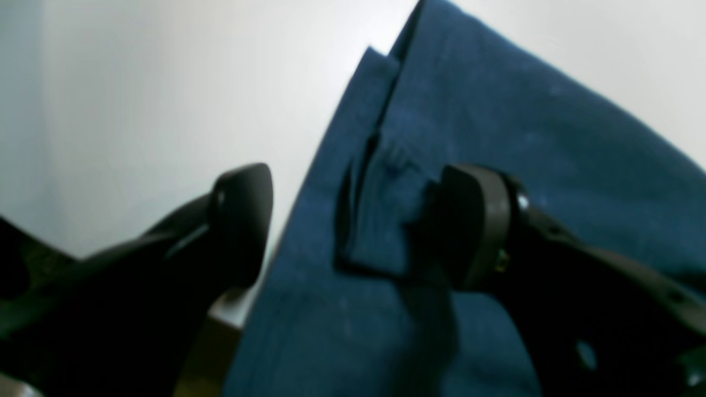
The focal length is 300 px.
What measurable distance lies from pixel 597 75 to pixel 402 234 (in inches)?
5.19

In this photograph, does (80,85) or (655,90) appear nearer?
(80,85)

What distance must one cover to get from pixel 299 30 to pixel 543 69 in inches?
4.48

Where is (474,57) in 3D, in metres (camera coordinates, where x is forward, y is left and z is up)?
(0.138, -0.053, 0.066)

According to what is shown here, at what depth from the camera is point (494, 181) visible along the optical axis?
0.081 m

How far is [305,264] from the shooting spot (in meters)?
0.104

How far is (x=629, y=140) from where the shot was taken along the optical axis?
0.486 feet

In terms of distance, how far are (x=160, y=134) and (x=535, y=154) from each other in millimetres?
162

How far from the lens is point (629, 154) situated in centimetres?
14.9

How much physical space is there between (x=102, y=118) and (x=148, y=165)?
0.025m

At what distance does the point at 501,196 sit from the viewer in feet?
0.256

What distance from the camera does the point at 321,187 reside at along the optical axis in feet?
0.403

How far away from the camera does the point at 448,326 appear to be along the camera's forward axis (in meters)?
0.109

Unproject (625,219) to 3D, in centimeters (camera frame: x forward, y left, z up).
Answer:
(13.7, -12.3, -0.8)

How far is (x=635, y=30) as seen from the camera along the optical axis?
0.151 m

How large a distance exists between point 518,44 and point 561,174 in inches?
2.54

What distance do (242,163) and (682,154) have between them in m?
0.217

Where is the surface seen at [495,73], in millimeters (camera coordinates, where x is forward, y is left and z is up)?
(139, -64, 60)

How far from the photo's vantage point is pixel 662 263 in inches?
5.18
